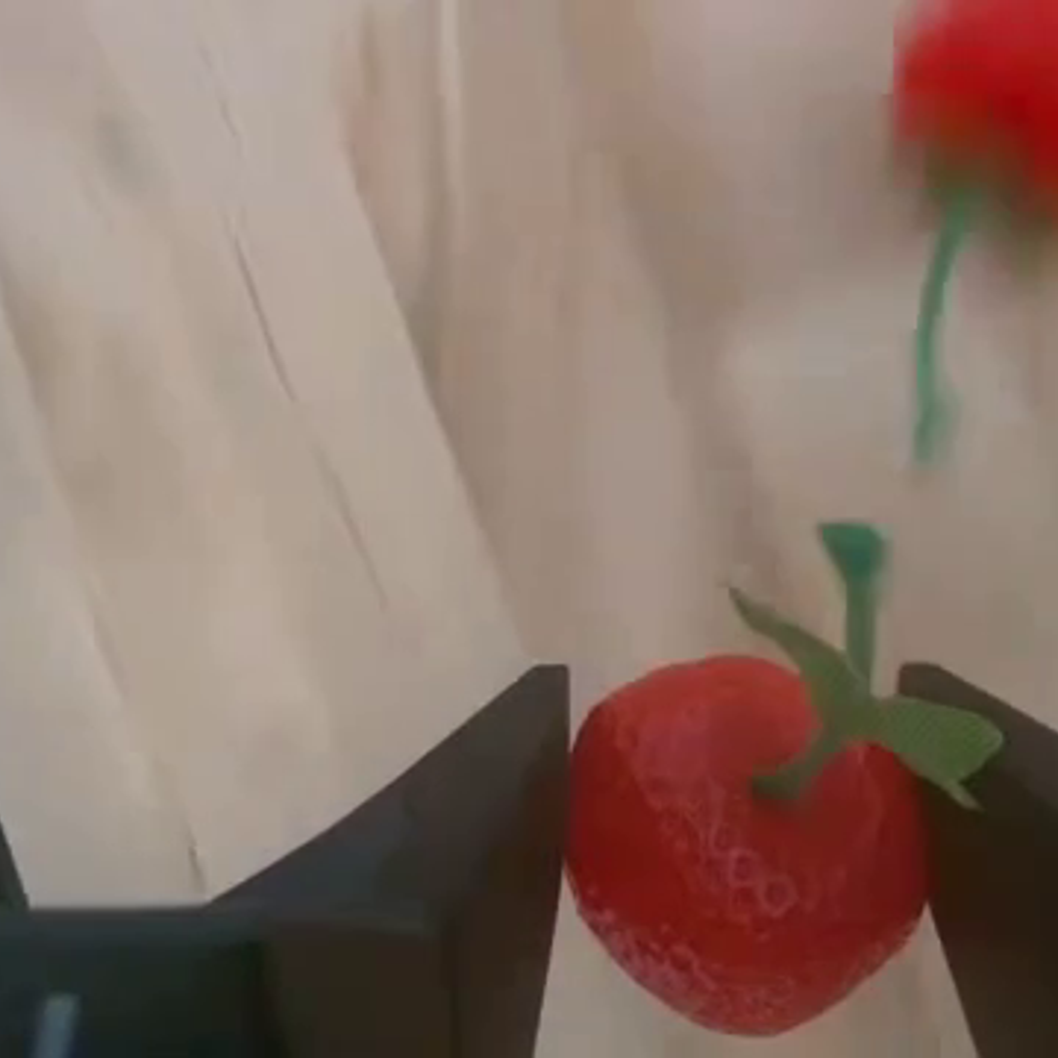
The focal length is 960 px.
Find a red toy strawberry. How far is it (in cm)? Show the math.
Pixel: (747, 841)
Edges: (677, 665), (905, 938)
Span in pixels = sqrt((905 - 677)^2 + (938 - 665)^2) = 356 px
Real span ≈ 3.5 cm
Distance from the camera = focal length * real span / span in pixels = 960 * 3.5 / 356 = 9.4 cm
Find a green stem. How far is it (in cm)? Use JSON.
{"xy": [924, 383], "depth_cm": 14.6}
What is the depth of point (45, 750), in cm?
22.2
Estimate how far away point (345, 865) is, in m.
0.061
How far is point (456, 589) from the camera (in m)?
0.179
